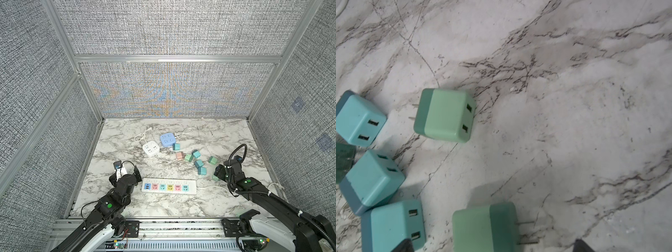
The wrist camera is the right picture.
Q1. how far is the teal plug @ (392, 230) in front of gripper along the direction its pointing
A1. 4.8 cm

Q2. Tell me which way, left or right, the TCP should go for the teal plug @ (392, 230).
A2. left

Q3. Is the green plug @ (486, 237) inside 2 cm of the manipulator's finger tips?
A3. no

